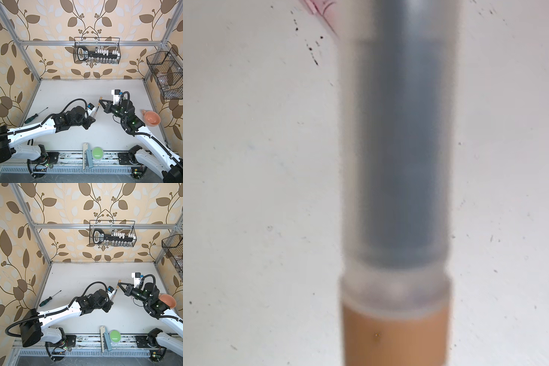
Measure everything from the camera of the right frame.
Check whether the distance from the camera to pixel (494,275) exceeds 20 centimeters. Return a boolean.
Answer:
True
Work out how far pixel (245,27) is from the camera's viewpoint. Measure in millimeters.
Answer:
340
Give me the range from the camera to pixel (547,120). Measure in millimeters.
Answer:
368
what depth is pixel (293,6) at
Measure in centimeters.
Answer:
35.7
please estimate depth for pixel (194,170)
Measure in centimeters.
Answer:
29.0
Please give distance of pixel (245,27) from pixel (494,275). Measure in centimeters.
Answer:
21.5
